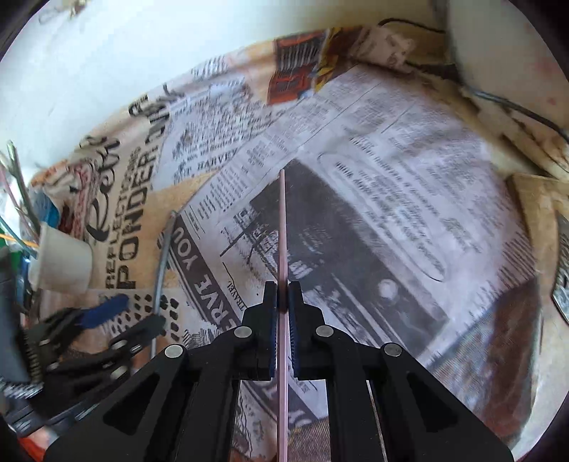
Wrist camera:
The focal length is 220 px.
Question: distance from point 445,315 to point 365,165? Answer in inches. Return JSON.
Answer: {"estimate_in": 5.0}

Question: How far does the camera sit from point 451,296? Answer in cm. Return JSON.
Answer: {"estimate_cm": 11.1}

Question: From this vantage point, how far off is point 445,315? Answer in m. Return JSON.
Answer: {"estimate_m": 0.108}

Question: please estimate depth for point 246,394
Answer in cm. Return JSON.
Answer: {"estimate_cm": 12.9}

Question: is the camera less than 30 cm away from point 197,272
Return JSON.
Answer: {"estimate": true}

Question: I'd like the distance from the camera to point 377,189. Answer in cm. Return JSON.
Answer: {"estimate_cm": 14.8}

